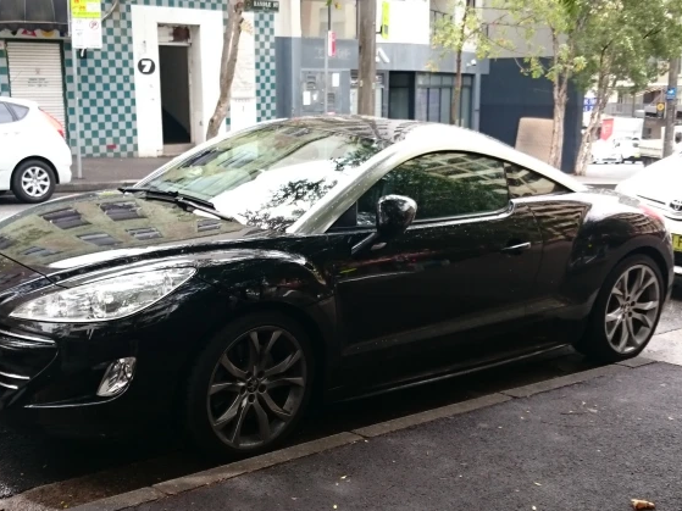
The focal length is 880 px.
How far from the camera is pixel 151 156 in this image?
19770 millimetres

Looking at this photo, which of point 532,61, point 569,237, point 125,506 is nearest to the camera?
point 125,506

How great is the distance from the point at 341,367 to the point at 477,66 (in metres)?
26.0

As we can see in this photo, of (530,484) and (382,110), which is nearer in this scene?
(530,484)

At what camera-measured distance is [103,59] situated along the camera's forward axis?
1863 cm

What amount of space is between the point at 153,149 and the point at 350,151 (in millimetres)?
16096

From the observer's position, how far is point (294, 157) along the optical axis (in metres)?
4.50

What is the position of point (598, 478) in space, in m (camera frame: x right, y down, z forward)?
(1.06, 0.92, 3.68)

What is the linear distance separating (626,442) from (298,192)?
1.90 metres

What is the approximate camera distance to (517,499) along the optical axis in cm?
346

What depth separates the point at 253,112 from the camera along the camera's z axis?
848 inches

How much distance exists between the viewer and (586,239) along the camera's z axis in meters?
5.01

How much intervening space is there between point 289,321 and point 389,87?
2392 centimetres

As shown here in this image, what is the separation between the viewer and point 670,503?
11.5ft

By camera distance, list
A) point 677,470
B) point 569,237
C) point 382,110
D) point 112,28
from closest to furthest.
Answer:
point 677,470 < point 569,237 < point 112,28 < point 382,110

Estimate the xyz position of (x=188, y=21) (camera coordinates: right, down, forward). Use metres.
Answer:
(-3.46, -5.31, 19.81)

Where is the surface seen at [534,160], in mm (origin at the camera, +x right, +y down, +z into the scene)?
(1110, -546, 5124)

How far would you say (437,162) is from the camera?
4.54 meters

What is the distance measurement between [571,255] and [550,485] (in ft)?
5.53

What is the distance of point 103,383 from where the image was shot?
3.33 m

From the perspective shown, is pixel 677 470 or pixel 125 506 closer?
pixel 125 506

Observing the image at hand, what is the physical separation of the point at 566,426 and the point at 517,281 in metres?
0.83
